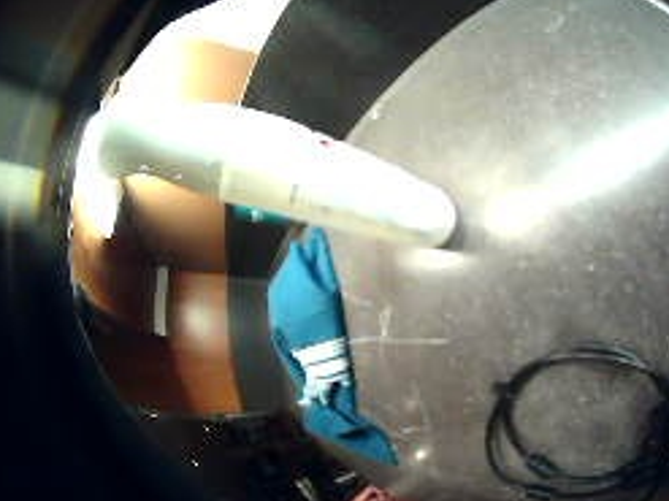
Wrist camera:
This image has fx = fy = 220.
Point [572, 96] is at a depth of 63 mm.
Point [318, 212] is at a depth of 129 mm.
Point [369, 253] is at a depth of 270 mm.
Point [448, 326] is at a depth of 160 mm.
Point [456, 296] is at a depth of 156 mm.
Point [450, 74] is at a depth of 175 mm.
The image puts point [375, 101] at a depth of 308 mm.
